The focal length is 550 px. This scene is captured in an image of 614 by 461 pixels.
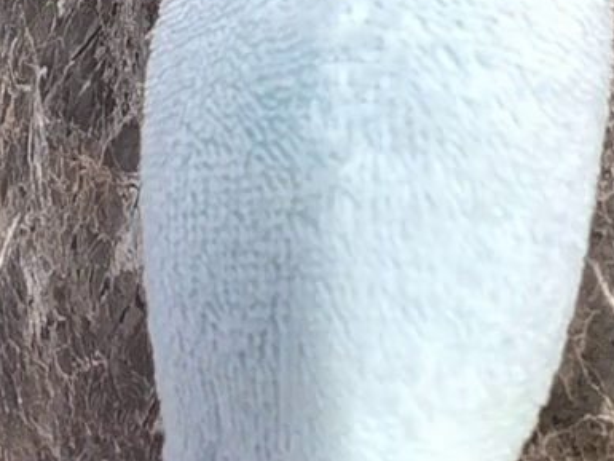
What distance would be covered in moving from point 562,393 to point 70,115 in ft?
0.569

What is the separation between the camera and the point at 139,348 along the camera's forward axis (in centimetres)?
15.6

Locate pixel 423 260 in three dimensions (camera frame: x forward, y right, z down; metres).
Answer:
(0.059, 0.013, 0.003)

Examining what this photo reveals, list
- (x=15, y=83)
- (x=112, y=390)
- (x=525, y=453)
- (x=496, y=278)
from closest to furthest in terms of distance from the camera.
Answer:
(x=496, y=278), (x=525, y=453), (x=112, y=390), (x=15, y=83)

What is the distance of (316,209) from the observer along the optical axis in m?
0.064

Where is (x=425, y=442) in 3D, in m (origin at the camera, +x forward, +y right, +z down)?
(0.059, 0.013, 0.025)

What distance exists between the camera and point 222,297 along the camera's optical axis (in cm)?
7.4

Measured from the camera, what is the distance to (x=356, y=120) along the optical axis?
6.1 cm

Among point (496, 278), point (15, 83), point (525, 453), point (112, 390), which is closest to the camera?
point (496, 278)

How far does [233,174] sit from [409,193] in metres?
0.026

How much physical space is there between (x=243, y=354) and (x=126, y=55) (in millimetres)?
135

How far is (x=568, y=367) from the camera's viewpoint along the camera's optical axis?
111 millimetres

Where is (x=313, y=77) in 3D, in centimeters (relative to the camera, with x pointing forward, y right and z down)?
(6.5, 0.1, -1.9)

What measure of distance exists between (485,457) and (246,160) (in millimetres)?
49

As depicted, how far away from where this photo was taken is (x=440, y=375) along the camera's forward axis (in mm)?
59

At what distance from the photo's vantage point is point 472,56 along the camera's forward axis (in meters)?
0.057

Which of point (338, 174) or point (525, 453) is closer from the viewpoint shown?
point (338, 174)

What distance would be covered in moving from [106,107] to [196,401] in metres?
0.124

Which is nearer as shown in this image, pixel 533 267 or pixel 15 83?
pixel 533 267

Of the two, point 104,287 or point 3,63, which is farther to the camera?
point 3,63

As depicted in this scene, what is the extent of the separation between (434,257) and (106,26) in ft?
0.539

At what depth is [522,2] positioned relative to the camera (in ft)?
0.182

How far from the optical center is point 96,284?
0.541 ft
